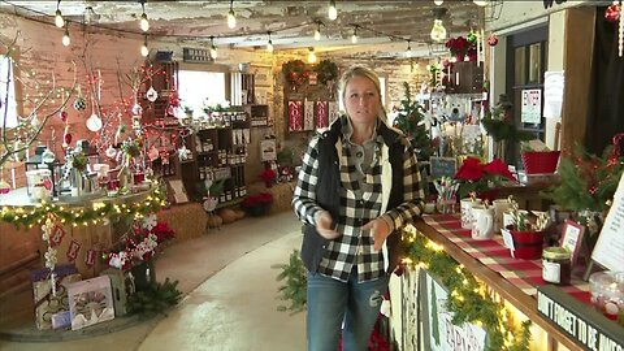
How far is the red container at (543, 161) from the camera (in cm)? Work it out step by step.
Edge pixels: (521, 157), (559, 156)
Real span ≈ 15.4 cm
Apparent span = √((559 − 521)² + (157 − 156)²) = 38 px
Focal length ≈ 590 px
Depth = focal length × real span / apparent span = 590 × 15.4 / 38 = 239.1 cm
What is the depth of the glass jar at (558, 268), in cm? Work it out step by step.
Edge pixels: (556, 246), (556, 284)
Real span ≈ 9.7 cm
Apparent span = 284 − 246 = 38 px
Depth = focal length × real span / apparent span = 590 × 9.7 / 38 = 150.6 cm
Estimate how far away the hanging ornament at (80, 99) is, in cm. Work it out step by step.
Edge pixels: (79, 84), (79, 110)
Real span ≈ 21.4 cm
Apparent span = 110 − 84 = 26 px
Depth = focal length × real span / apparent span = 590 × 21.4 / 26 = 485.6 cm
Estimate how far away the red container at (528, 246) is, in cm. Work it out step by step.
Edge pixels: (513, 243), (543, 243)
Real span ≈ 9.0 cm
Apparent span = 543 − 513 = 30 px
Depth = focal length × real span / apparent span = 590 × 9.0 / 30 = 177.0 cm
